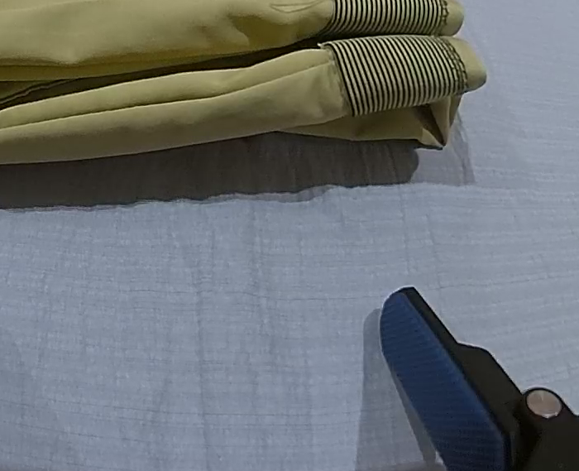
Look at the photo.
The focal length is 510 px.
Looking at this photo, what's the depth of the spot at pixel (56, 247) in millimeters? Roughly is fine. Use a full sentence.
Answer:
The z-distance from the camera to the spot at pixel (56, 247) is 112 millimeters.
Give me the depth of the spot at pixel (547, 439). (Unit: millimeters) Roughly is fine. Use a full sentence.
Answer:
The camera depth at the spot at pixel (547, 439) is 67 millimeters.
I want to know how far the spot at pixel (119, 17) is from the camera. (Unit: millimeters) Roughly is fine. Use a full sentence.
Answer:
Looking through the camera, the spot at pixel (119, 17) is about 107 millimeters away.
Quick sanity check: the spot at pixel (355, 233) more than 200 millimeters out from the camera?
Answer:
nope
How far back from the lens is the spot at pixel (290, 242) in millimeters? Roughly is fine. Use a full sentence.
Answer:
From where the picture was taken, the spot at pixel (290, 242) is about 126 millimeters away.
I want to know how far the spot at pixel (27, 194) is from the camera. (Unit: millimeters) Roughly is fine. Use a full sentence.
Answer:
The spot at pixel (27, 194) lies at roughly 118 millimeters from the camera.
What's the range from the camera to the spot at pixel (514, 114) in millimeters? Roughly is fine. Use a full sentence.
Answer:
Measured from the camera, the spot at pixel (514, 114) is 164 millimeters away.
